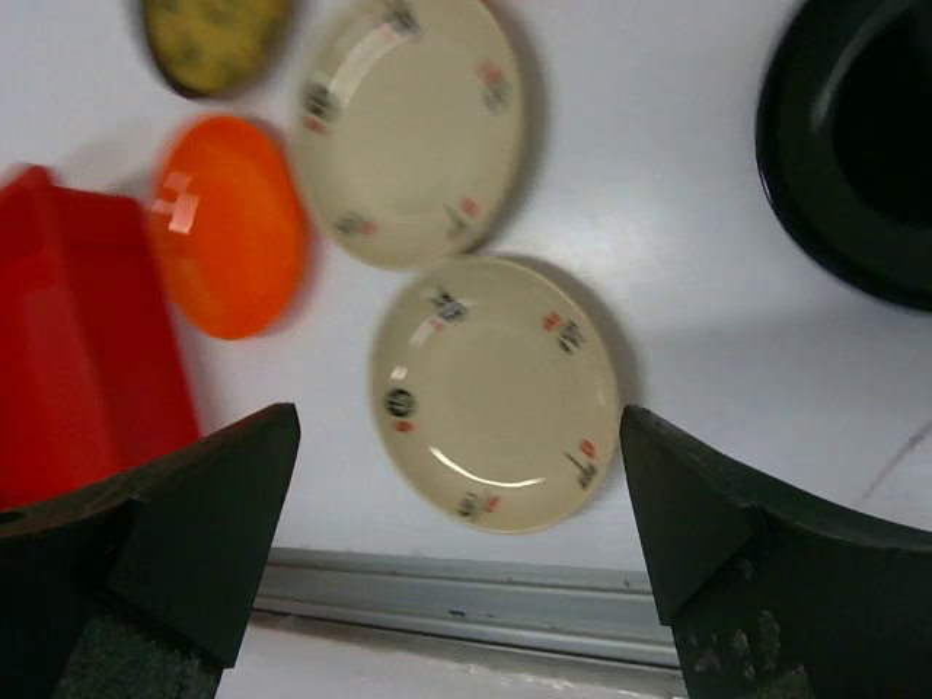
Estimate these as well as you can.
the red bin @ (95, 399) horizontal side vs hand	left
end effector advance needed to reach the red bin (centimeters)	13.4
